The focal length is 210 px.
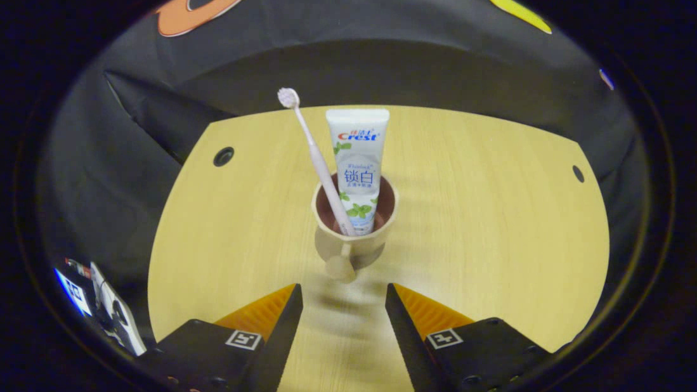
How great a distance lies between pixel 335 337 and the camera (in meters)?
0.224

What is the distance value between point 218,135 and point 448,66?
0.608 metres

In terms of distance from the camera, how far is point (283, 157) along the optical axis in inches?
15.59

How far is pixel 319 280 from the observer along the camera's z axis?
271 millimetres

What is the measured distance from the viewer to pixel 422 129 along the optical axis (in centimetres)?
40.6

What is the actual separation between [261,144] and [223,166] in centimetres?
10.8

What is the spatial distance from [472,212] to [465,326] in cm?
28.5

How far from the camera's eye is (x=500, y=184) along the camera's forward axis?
0.316m

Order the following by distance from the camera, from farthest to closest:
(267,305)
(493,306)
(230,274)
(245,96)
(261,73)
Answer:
(245,96) → (261,73) → (230,274) → (493,306) → (267,305)

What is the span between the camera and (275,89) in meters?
0.397

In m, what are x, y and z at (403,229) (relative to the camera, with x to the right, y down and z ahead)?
(0.085, 0.057, 0.300)

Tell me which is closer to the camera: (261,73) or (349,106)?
(261,73)

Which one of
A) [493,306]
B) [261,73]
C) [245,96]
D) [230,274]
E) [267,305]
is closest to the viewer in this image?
[267,305]

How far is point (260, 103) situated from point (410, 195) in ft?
1.430

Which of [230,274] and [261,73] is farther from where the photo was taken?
[261,73]

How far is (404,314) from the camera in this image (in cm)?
9.7

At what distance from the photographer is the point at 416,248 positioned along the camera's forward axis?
0.282m

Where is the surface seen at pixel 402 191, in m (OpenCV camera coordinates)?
(0.091, -0.008, 0.334)

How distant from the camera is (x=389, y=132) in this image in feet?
1.347

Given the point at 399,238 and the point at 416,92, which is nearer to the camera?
the point at 399,238

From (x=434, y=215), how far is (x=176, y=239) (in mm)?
519

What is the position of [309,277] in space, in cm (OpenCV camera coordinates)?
(-5.7, 13.6, 27.3)

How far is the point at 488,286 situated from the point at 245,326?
326 millimetres
